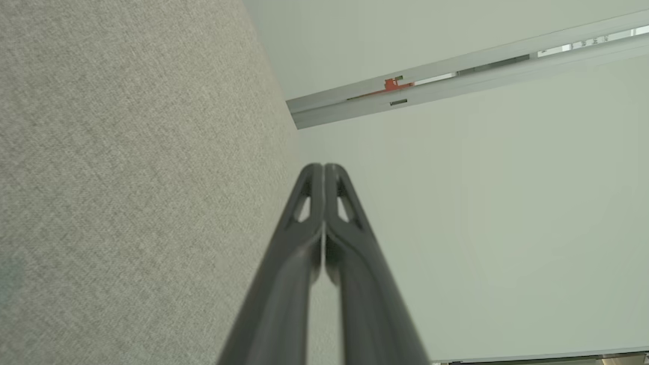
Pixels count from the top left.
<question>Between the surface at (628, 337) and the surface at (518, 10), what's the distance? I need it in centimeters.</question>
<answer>around 100.6 cm</answer>
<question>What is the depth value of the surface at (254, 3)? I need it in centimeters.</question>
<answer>around 64.8 cm</answer>
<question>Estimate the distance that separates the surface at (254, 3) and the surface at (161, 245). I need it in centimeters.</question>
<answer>around 58.2 cm</answer>
